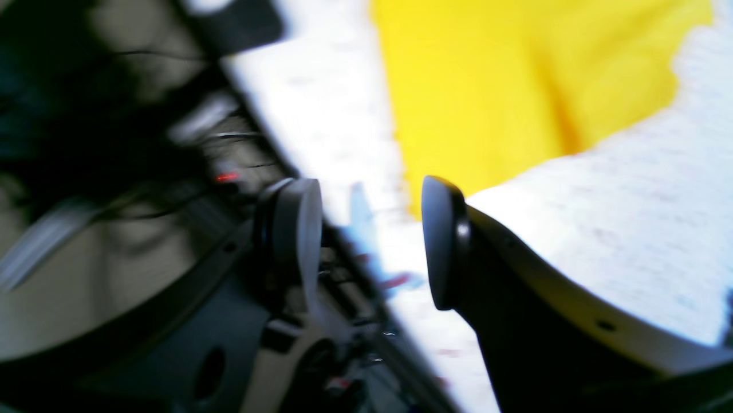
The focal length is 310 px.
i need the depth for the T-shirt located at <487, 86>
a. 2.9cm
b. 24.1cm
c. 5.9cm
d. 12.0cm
b. 24.1cm
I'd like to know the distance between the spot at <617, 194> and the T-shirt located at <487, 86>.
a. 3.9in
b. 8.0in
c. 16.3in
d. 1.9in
b. 8.0in
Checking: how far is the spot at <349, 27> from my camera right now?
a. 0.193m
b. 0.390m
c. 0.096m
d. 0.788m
a. 0.193m
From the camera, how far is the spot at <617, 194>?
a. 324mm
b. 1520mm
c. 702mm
a. 324mm
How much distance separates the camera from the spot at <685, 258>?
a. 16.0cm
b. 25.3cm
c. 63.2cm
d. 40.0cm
d. 40.0cm
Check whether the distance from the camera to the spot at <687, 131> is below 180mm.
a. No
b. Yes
a. No
